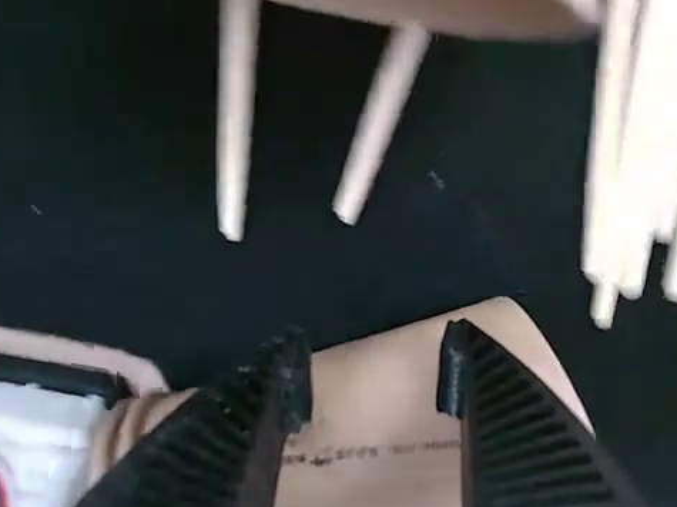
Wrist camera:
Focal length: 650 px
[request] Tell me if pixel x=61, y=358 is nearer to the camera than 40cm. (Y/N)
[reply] Y
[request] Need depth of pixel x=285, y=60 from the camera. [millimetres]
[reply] 137
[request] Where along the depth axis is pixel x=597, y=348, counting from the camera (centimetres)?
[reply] 16.6
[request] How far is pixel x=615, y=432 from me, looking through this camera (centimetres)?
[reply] 17.8
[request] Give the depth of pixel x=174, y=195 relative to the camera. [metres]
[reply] 0.150
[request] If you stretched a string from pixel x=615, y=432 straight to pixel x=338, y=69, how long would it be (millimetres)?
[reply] 124
